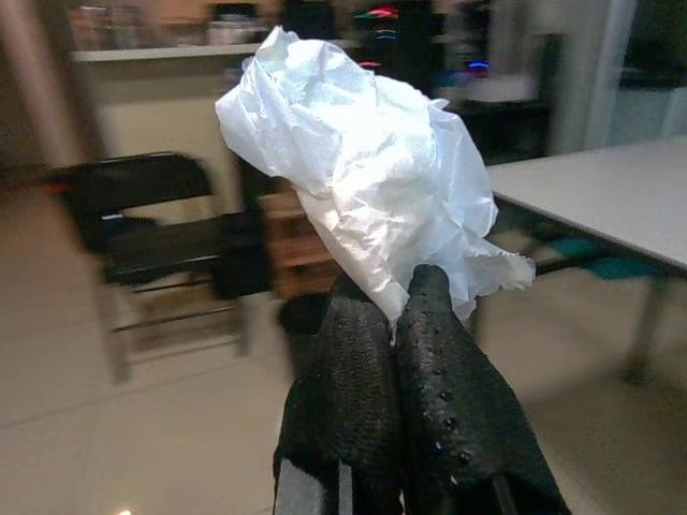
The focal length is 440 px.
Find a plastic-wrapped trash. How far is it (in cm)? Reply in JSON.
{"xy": [384, 171], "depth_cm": 8.9}
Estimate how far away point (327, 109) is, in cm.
9.3
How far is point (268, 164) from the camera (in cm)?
9.6
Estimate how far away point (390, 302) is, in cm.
8.3
